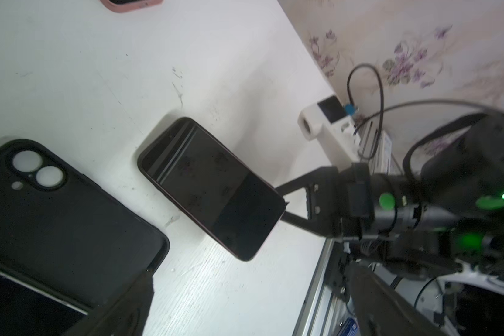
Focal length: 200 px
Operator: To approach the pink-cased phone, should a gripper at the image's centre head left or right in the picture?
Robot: left
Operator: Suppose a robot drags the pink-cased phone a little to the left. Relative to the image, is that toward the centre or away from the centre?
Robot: away from the centre
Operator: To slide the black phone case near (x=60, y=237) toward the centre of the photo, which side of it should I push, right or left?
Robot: left
